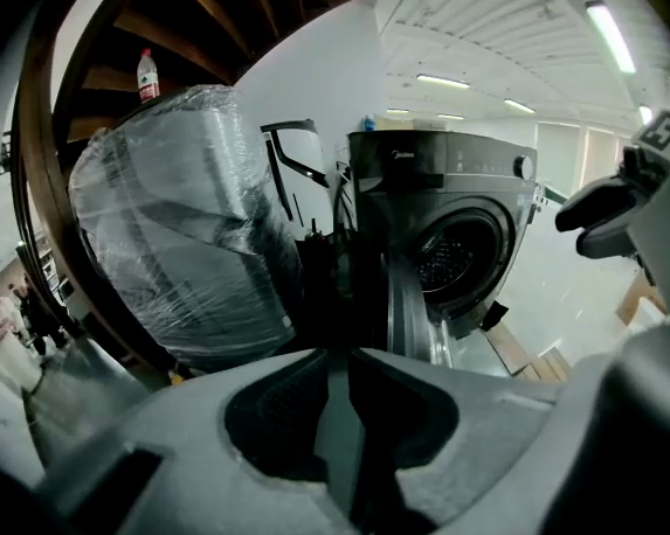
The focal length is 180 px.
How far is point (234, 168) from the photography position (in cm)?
38.2

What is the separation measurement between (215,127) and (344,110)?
1.470m

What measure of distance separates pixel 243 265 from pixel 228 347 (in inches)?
13.22

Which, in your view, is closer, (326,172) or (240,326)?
(240,326)

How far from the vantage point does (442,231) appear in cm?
41.9

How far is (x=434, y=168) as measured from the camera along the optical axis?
0.319 meters

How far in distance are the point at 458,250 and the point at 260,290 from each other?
661 mm

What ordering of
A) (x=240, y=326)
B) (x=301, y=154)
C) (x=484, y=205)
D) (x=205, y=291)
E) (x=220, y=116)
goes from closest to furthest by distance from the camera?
1. (x=220, y=116)
2. (x=484, y=205)
3. (x=205, y=291)
4. (x=240, y=326)
5. (x=301, y=154)

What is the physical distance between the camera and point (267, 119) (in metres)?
1.193

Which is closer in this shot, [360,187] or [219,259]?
[360,187]

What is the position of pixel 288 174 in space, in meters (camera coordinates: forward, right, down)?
(1.052, -0.308, -0.606)

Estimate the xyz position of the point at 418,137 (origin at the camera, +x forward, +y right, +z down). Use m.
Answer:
(0.287, 0.168, -0.265)

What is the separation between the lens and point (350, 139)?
0.995ft

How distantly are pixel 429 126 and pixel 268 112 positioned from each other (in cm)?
134.3

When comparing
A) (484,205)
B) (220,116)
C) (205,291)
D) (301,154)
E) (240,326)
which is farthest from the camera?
(301,154)

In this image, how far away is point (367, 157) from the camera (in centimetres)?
31.8

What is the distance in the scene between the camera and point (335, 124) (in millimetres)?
1309

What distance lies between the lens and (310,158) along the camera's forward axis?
3.479ft

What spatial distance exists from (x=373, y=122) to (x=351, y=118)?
3.403ft

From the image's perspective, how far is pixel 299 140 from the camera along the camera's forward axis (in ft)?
3.214

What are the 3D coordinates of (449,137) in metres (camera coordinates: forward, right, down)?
(0.280, 0.242, -0.276)

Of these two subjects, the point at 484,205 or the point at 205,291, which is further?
the point at 205,291

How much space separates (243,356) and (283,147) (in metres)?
1.160
